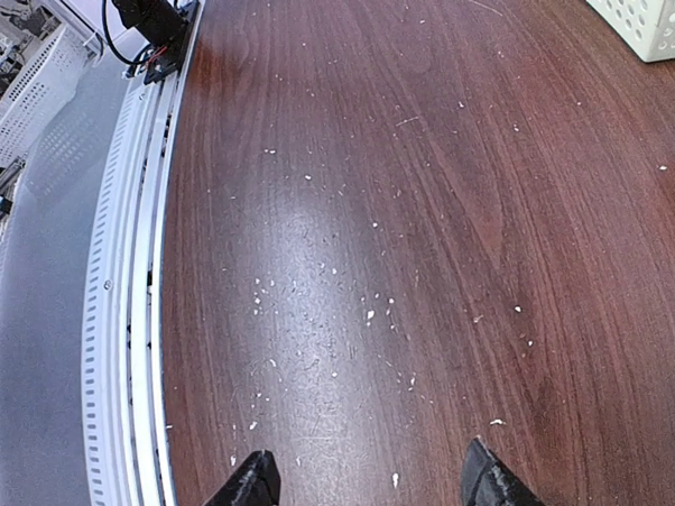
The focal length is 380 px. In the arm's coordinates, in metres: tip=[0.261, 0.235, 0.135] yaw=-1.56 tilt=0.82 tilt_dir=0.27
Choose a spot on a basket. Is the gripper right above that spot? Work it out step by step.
Basket: pixel (648, 19)
Going straight down, the gripper lands at: (428, 435)
Gap right in the picture ≈ 0.210 m
Gap up in the picture ≈ 0.258 m
Picture right, in the arm's axes = (cos(yaw), sin(yaw)) = (cos(-1.56), sin(-1.56)) = (0.011, -1.000)
Picture up, in the arm's axes = (-sin(yaw), cos(yaw)) = (1.000, 0.011)
Move = gap right × picture right + gap up × picture up = 0.210 × (0.011, -1.000) + 0.258 × (1.000, 0.011) = (0.260, -0.207) m
Target = tip + move = (0.261, 0.235) + (0.260, -0.207) = (0.521, 0.028) m
Distance to move = √(0.260² + (-0.207)²) = 0.332 m
Lined up (within 0.02 m)? 0.332 ≥ 0.02, so no
